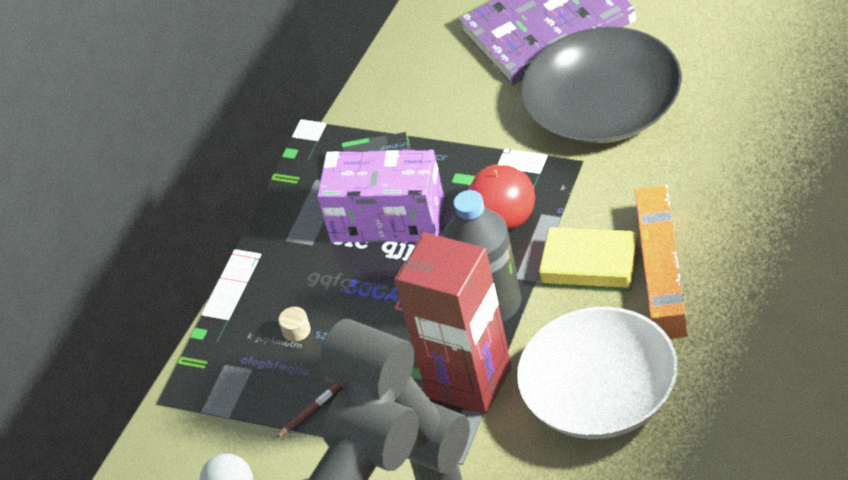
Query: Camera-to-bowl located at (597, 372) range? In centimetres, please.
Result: 239
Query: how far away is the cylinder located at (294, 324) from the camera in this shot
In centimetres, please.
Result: 247
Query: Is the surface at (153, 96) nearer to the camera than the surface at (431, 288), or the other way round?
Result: surface at (431, 288)
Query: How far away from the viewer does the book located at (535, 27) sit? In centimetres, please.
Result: 273
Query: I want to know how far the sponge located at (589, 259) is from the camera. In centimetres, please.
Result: 246
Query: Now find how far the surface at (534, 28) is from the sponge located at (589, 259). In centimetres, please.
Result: 39
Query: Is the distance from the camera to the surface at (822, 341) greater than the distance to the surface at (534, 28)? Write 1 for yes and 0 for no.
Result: 0
